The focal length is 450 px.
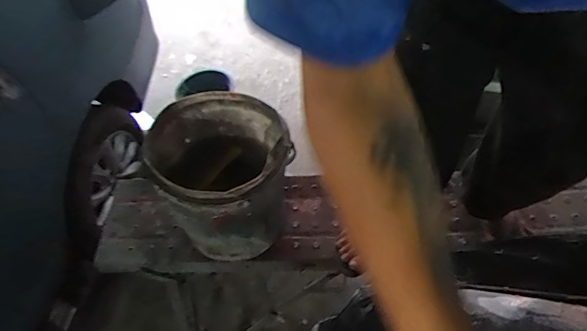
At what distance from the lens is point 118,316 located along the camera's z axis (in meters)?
1.83

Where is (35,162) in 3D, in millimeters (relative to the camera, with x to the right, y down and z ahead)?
(-833, -9, 1462)

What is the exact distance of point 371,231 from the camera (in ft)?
0.93

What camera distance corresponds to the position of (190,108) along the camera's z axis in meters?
0.97

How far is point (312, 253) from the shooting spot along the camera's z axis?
42.33 inches

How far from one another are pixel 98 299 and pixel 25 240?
13.33 inches

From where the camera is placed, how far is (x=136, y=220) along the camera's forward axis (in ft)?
3.68

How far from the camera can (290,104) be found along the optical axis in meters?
2.62

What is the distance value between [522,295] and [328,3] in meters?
0.27

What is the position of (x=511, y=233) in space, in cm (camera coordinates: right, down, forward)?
(49.8, 15.5, 104.0)

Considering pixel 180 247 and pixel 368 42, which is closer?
pixel 368 42

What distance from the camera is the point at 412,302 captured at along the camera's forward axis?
10.77 inches

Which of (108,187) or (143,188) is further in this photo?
(108,187)

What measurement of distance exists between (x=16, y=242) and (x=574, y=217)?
1.65 meters

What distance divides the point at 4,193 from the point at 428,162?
1483 mm

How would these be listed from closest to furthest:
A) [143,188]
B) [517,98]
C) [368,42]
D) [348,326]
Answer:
[368,42] → [348,326] → [517,98] → [143,188]

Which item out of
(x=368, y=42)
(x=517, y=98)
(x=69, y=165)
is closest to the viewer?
(x=368, y=42)

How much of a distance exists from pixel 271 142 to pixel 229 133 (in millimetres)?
105

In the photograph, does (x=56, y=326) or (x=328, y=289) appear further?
(x=56, y=326)

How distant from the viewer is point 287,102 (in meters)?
2.68

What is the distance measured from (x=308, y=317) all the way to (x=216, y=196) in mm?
1212

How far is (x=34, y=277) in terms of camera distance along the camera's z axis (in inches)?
62.03

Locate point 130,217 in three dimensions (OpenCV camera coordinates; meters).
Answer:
(-0.404, 0.129, 1.121)
